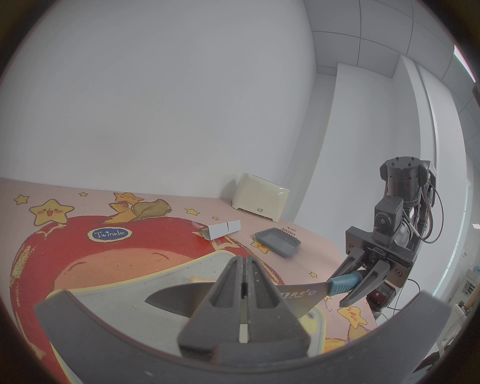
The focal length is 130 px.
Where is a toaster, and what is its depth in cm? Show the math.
Pixel: (259, 196)
Edge pixels: (236, 188), (284, 206)
Span in pixels = √((284 - 236)² + (206 - 188)²) = 51 px
Physical span ≈ 23.5 cm
Depth = focal length · physical span / span in pixels = 130 · 23.5 / 51 = 59.9 cm
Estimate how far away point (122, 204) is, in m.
0.216
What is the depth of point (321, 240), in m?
0.529
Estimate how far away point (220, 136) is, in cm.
49.4
